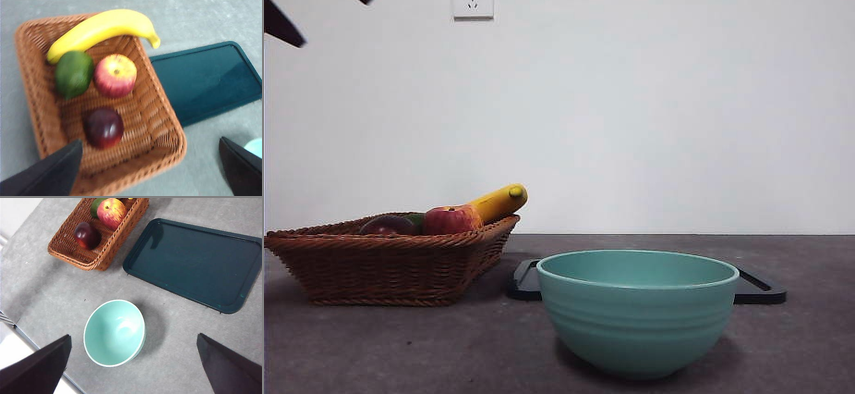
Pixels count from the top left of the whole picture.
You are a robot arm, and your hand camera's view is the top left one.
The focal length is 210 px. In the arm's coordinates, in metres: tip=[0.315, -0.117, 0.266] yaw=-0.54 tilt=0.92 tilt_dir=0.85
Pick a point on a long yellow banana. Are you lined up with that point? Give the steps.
Long yellow banana: pixel (102, 28)
Going straight down, the gripper lands at: (122, 186)
Offset right in the picture ≈ -0.053 m
Offset up in the picture ≈ 0.242 m
Picture right, in the arm's axes = (cos(yaw), sin(yaw)) = (cos(-0.54), sin(-0.54)) = (0.858, -0.514)
Picture up, in the arm's axes = (-sin(yaw), cos(yaw)) = (0.514, 0.858)
Move = offset right × picture right + offset up × picture up = -0.053 × (0.858, -0.514) + 0.242 × (0.514, 0.858) = (0.079, 0.235) m
Target = tip + move = (0.315, -0.117) + (0.079, 0.235) = (0.394, 0.118) m
Distance to move = √(0.079² + 0.235²) = 0.248 m
Lined up (within 0.02 m)? 0.248 ≥ 0.02, so no
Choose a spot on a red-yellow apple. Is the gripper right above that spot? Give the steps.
Red-yellow apple: pixel (115, 74)
Going straight down, the gripper lands at: (122, 186)
Offset right in the picture ≈ -0.025 m
Offset up in the picture ≈ 0.158 m
Picture right, in the arm's axes = (cos(yaw), sin(yaw)) = (cos(-0.54), sin(-0.54)) = (0.858, -0.514)
Picture up, in the arm's axes = (-sin(yaw), cos(yaw)) = (0.514, 0.858)
Move = offset right × picture right + offset up × picture up = -0.025 × (0.858, -0.514) + 0.158 × (0.514, 0.858) = (0.060, 0.148) m
Target = tip + move = (0.315, -0.117) + (0.060, 0.148) = (0.375, 0.031) m
Distance to move = √(0.060² + 0.148²) = 0.160 m
Lined up (within 0.02 m)? 0.160 ≥ 0.02, so no
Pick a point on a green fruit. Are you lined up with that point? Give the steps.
Green fruit: pixel (73, 73)
Going straight down, the gripper lands at: (122, 186)
Offset right in the picture ≈ -0.087 m
Offset up in the picture ≈ 0.159 m
Picture right, in the arm's axes = (cos(yaw), sin(yaw)) = (cos(-0.54), sin(-0.54)) = (0.858, -0.514)
Picture up, in the arm's axes = (-sin(yaw), cos(yaw)) = (0.514, 0.858)
Move = offset right × picture right + offset up × picture up = -0.087 × (0.858, -0.514) + 0.159 × (0.514, 0.858) = (0.007, 0.181) m
Target = tip + move = (0.315, -0.117) + (0.007, 0.181) = (0.322, 0.064) m
Distance to move = √(0.007² + 0.181²) = 0.181 m
Lined up (within 0.02 m)? 0.181 ≥ 0.02, so no
